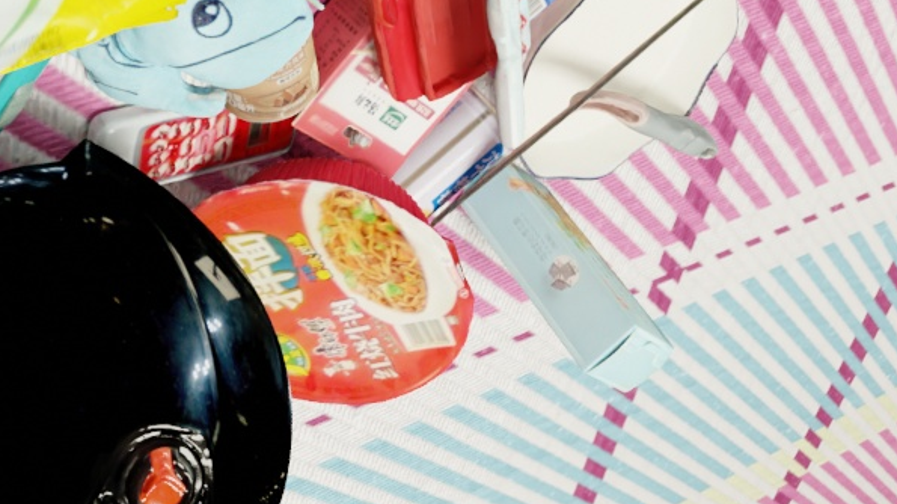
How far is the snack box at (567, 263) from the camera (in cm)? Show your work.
Endpoints: (487, 183), (645, 380)
Real span ≈ 18.0 cm
Apparent span = √((645 − 487)² + (380 − 183)²) = 253 px
Focal length ≈ 1380 px
Depth = focal length × real span / apparent span = 1380 × 18.0 / 253 = 98.2 cm
